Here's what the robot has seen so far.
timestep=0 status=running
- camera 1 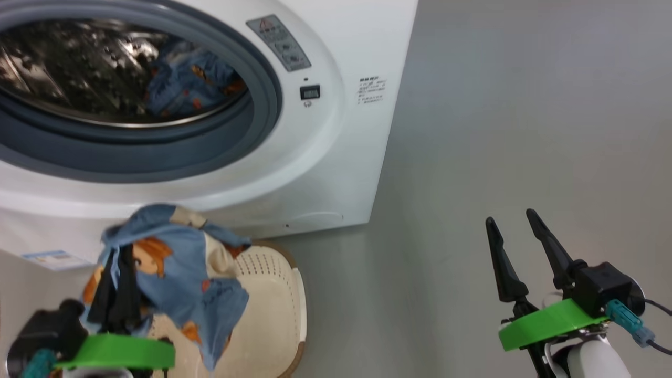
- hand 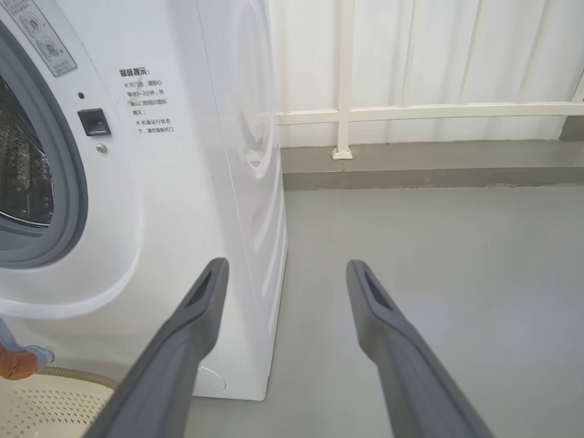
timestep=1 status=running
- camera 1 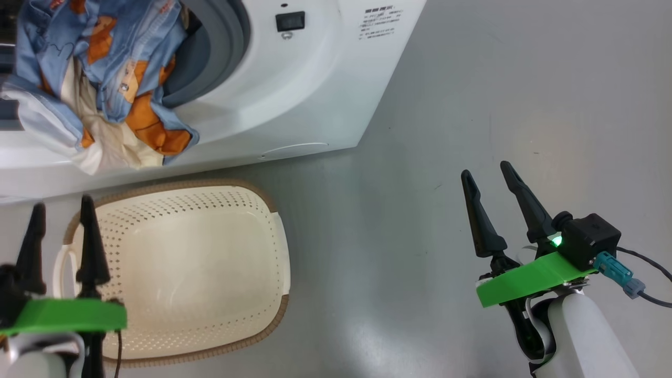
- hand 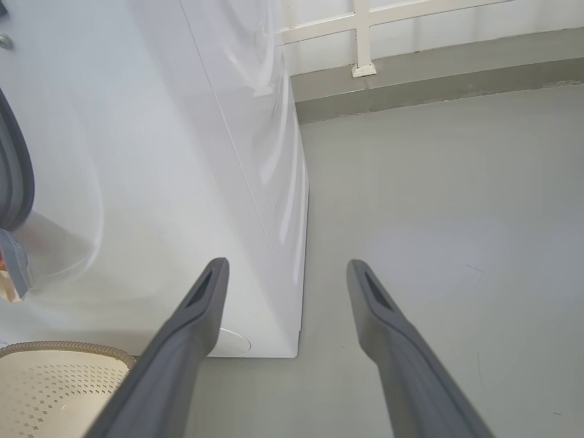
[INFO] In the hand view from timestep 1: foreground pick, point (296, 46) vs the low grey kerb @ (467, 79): low grey kerb @ (467, 79)
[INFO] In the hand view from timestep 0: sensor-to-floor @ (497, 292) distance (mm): 629
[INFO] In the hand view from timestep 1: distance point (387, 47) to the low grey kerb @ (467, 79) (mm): 287
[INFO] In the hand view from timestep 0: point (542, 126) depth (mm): 1070
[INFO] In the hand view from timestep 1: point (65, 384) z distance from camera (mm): 433
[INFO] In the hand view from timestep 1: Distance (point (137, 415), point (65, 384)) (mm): 546
